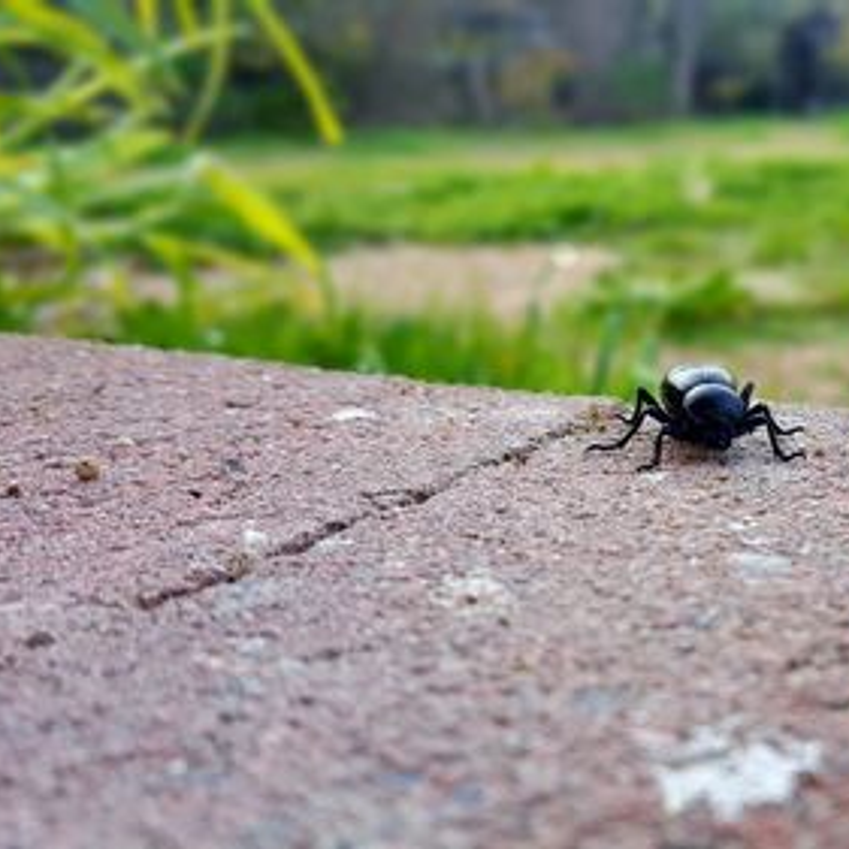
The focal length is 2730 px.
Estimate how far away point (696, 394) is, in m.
0.327
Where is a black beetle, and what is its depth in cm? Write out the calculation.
Position in the image: (702, 412)
Edge pixels: (590, 445), (799, 427)
Size in pixels = sqrt((799 - 590)**2 + (445 - 427)**2) = 210 px
Real size ~ 2.5 cm
Distance from the camera = focal length * real size / size in pixels = 2730 * 2.5 / 210 = 32.5 cm
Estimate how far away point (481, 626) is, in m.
0.257
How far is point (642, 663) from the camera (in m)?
0.249
